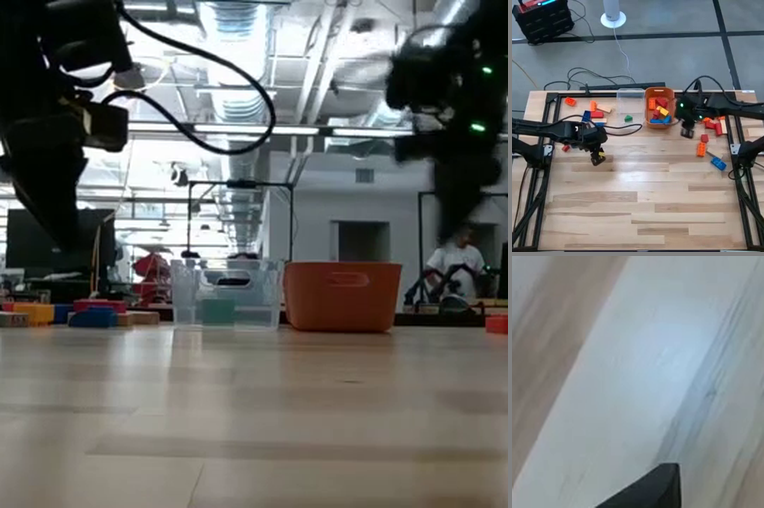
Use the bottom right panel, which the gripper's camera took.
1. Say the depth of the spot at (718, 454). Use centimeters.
approximately 18.2 cm
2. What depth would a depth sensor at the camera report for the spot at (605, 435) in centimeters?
approximately 19.2 cm
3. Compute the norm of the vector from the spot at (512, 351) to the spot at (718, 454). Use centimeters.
approximately 8.9 cm
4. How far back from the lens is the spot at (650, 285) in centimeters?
approximately 19.1 cm
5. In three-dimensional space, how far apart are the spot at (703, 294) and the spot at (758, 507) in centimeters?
approximately 8.4 cm
